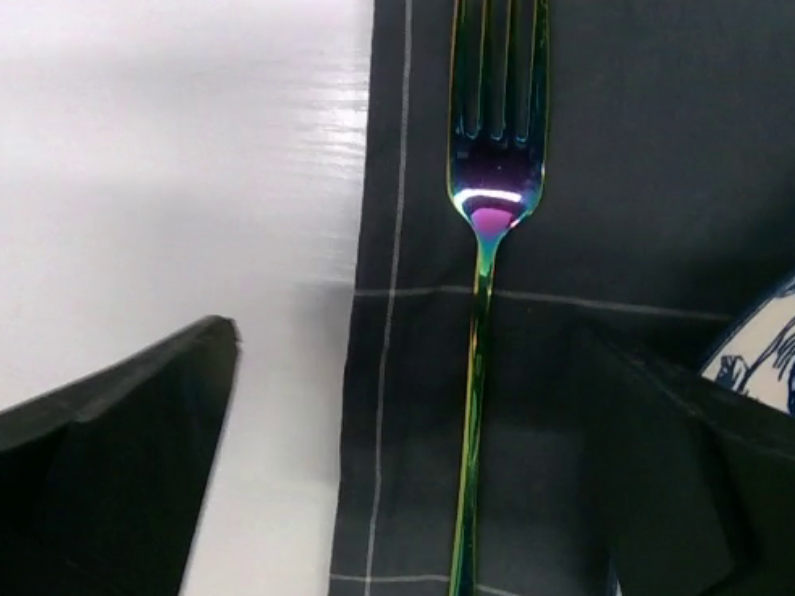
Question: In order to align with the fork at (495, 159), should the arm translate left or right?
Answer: The fork at (495, 159)? right.

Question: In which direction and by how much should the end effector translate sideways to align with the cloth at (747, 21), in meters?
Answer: Best guess: 0.068 m to the right.

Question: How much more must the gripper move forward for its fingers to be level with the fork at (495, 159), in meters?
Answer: Still 0.022 m.

